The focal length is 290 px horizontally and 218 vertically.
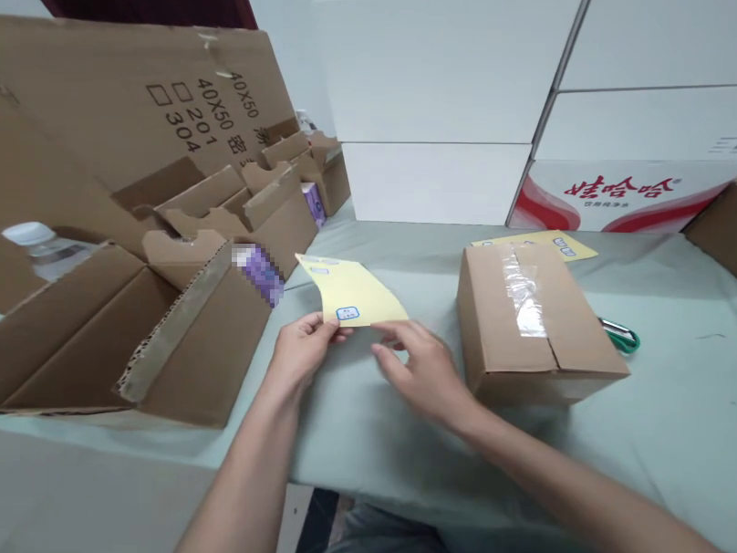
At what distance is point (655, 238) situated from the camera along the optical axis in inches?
21.14

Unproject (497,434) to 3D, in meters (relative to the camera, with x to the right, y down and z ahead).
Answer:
(0.102, 0.165, 0.224)

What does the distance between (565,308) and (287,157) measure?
683mm

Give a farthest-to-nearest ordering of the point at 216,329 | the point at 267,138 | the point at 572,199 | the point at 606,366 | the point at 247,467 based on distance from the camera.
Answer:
the point at 267,138
the point at 572,199
the point at 216,329
the point at 247,467
the point at 606,366

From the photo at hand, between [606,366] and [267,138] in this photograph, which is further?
[267,138]

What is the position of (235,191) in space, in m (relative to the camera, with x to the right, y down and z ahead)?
(-0.244, -0.207, 0.551)

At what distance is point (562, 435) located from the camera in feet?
0.969

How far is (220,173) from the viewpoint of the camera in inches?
20.28

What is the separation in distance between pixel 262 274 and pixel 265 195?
0.157 meters

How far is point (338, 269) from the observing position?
46.3 cm

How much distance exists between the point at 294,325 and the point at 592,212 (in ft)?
2.051

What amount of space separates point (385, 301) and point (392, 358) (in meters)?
0.146

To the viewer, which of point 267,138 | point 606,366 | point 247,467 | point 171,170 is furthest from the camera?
point 267,138

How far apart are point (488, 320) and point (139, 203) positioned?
470 mm

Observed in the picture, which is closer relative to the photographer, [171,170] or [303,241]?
[171,170]

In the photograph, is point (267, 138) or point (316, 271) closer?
point (316, 271)

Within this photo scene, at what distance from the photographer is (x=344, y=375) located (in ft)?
1.206

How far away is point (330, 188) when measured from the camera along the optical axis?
684 mm

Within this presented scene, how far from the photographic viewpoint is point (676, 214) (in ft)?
1.676

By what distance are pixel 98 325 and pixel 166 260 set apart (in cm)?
11.2

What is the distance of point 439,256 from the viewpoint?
1.872 feet

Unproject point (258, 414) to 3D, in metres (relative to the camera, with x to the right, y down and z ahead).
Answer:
(-0.097, 0.162, 0.273)

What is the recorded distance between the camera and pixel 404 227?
674mm
